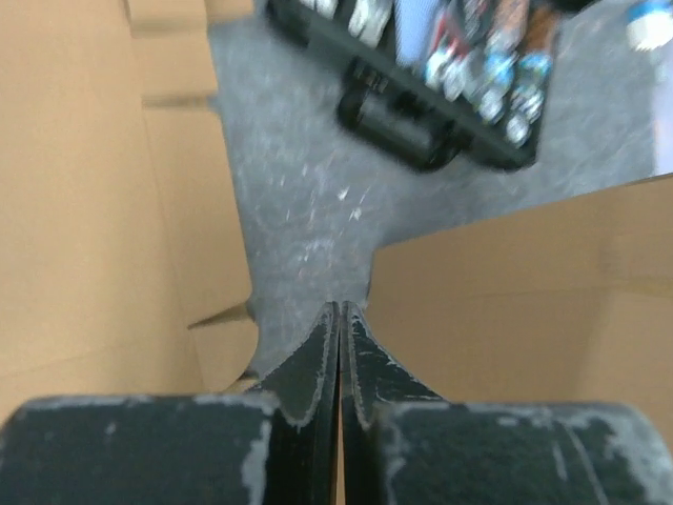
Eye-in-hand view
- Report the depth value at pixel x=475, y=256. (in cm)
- 32.5cm
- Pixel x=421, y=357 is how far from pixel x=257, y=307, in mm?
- 153mm
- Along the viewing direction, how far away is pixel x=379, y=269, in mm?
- 454mm
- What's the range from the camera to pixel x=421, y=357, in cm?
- 34.9cm
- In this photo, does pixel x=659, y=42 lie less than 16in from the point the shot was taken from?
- No
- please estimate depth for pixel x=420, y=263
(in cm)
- 38.8cm
